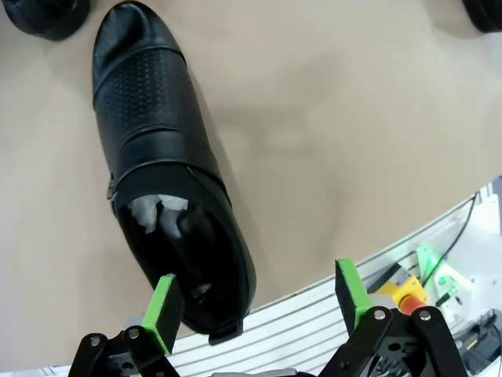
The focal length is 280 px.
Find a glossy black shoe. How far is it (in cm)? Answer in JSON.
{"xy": [168, 196], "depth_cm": 15.4}
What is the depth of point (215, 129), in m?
0.24
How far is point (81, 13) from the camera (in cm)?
19.1
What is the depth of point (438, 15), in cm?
23.4
